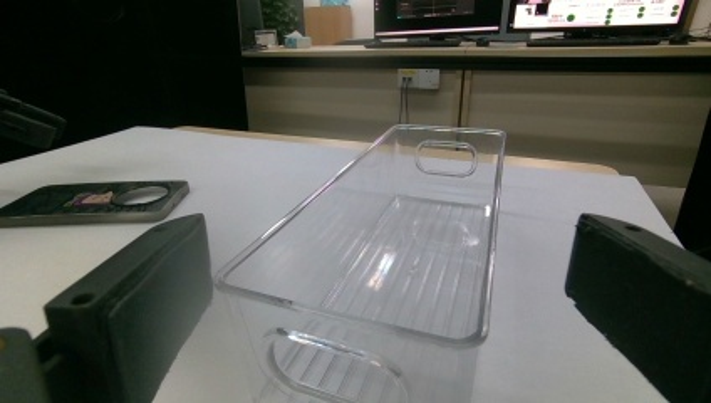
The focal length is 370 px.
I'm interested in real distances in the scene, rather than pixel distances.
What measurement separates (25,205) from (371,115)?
1.42 metres

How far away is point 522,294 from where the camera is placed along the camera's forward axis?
235mm

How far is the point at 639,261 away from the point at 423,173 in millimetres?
296

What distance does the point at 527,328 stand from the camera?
0.691 feet

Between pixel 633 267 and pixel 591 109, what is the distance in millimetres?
1578

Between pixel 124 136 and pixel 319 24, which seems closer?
pixel 124 136

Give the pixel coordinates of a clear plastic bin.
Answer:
(352, 172)

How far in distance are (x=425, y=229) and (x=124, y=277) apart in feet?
0.89

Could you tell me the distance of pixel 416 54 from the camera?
1.15 meters

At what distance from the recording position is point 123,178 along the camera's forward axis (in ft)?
1.47

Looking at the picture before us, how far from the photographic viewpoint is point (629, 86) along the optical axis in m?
1.29

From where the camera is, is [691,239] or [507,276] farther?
[691,239]

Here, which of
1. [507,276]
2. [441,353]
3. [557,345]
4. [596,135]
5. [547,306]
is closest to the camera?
[441,353]

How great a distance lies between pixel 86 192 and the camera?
384mm

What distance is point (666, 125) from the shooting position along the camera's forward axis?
1.30m

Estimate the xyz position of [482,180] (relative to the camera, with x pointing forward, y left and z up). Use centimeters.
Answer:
(37.7, -13.2, 2.1)

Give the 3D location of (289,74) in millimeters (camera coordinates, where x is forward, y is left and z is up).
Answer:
(1713, 308, 591)

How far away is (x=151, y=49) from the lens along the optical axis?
1.48m
